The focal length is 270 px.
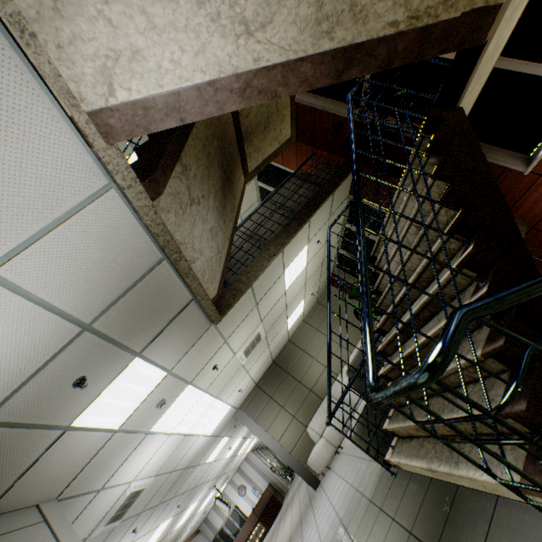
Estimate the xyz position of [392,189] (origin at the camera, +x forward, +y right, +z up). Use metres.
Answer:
(6.43, 2.89, 1.94)

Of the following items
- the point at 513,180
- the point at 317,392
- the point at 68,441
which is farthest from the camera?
the point at 317,392

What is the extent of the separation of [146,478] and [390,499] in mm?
5053

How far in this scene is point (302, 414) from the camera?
9.12m

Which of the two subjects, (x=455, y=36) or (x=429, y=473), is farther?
(x=429, y=473)

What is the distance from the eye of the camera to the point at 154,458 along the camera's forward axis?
5.52 meters

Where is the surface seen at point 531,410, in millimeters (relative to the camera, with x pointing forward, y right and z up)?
(1380, 1323, -710)

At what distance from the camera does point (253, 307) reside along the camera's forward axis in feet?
19.1

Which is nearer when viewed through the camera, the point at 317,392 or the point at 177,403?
the point at 177,403

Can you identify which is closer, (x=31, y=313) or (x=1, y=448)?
(x=31, y=313)

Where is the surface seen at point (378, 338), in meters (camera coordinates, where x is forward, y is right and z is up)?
(4.46, 1.77, -1.11)

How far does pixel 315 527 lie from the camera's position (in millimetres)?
5608

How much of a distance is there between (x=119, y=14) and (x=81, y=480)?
17.1ft

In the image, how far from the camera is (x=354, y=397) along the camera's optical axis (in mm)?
8491

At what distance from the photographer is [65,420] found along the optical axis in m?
2.98

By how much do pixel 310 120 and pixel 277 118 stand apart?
88 cm

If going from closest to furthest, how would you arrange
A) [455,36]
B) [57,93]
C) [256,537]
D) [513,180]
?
[57,93], [455,36], [513,180], [256,537]

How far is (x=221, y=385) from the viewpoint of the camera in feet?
21.9

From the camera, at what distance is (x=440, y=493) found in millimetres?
2322

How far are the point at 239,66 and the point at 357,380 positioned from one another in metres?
4.19

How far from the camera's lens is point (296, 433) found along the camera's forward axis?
885 cm

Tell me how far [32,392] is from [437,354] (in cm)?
324

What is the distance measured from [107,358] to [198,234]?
184 centimetres
